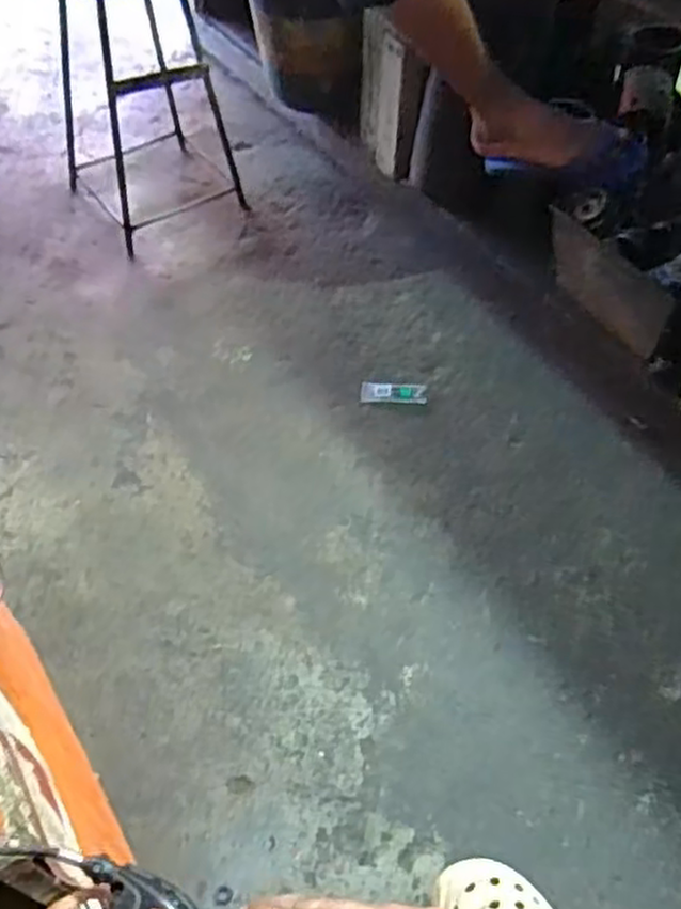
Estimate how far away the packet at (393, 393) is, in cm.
128.2
